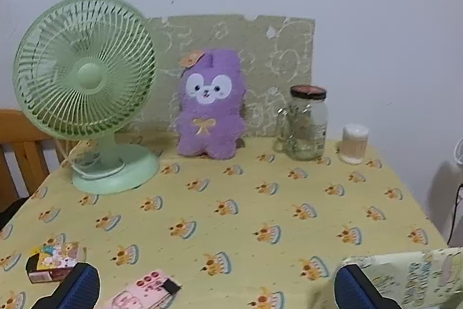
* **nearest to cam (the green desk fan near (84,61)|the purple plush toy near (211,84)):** green desk fan
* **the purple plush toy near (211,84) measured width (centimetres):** 12
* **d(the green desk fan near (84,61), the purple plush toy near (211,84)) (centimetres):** 28
